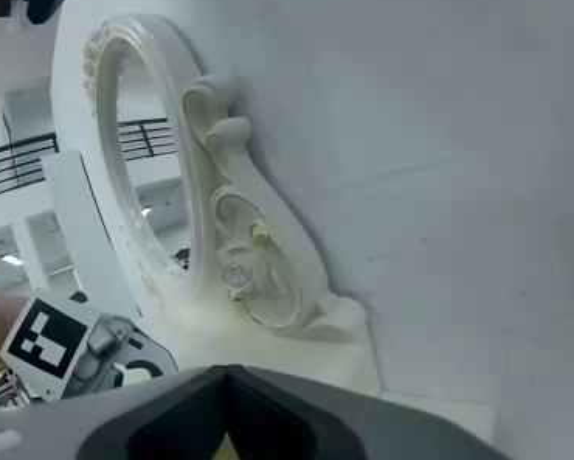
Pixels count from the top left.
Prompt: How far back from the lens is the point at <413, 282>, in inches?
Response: 8.3 inches

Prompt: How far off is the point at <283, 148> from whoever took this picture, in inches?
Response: 9.8 inches

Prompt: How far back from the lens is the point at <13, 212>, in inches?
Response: 69.6 inches

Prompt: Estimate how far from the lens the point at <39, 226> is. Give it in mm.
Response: 2190 millimetres

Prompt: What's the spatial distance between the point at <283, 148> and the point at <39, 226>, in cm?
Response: 394.8 centimetres

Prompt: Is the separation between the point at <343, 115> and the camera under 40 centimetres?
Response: Yes

